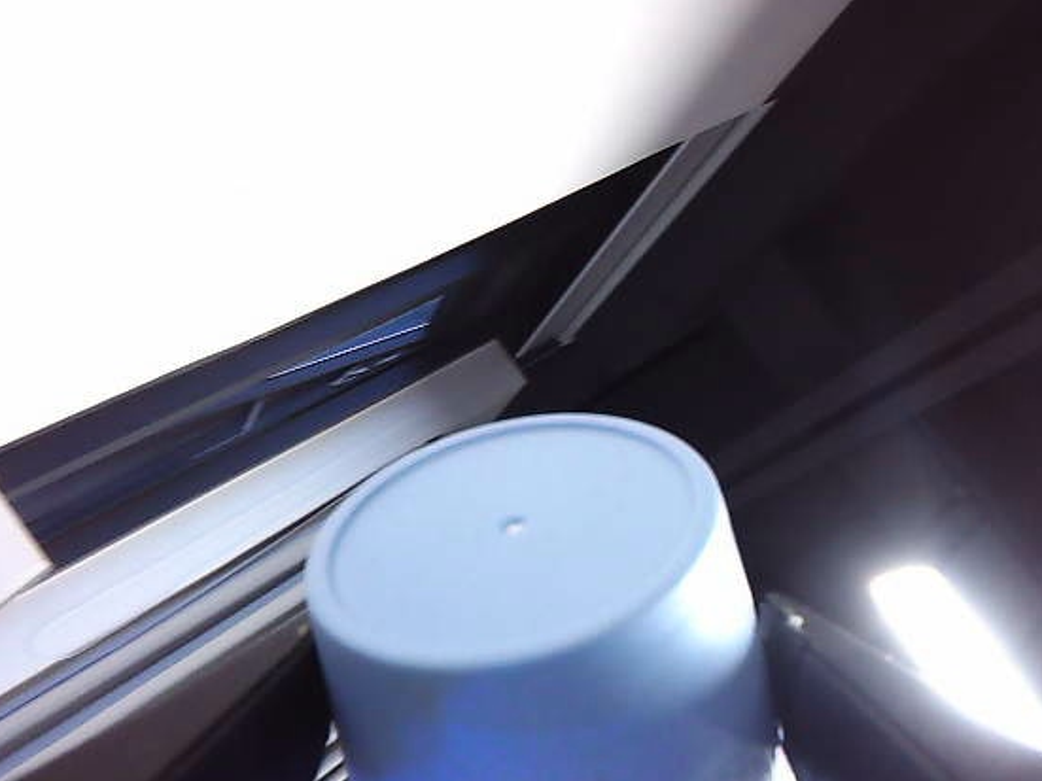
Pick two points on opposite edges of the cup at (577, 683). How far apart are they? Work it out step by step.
Actual size: about 5.5 cm
Opposite edges: (342, 741), (761, 639)
Size in the image = sqrt((761 - 342)^2 + (741 - 639)^2) = 431 px
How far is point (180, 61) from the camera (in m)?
0.52
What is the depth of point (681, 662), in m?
0.10
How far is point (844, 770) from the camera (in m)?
0.10
